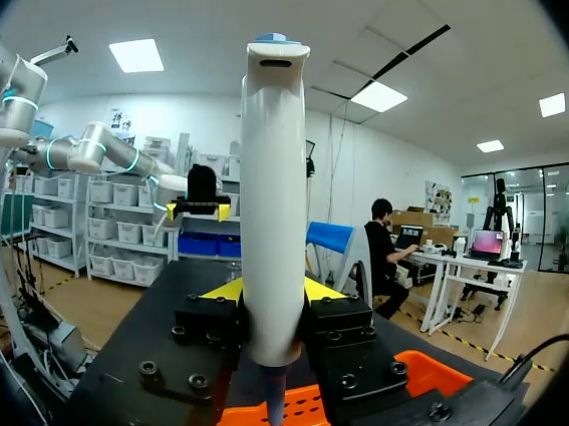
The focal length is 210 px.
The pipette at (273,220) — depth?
0.07 m
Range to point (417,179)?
3.72 m
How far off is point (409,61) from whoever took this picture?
1.47 m
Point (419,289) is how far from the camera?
2.64 m
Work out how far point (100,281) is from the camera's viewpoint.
1.73 m
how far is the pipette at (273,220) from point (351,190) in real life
3.32 m
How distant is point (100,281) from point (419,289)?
4.39 m
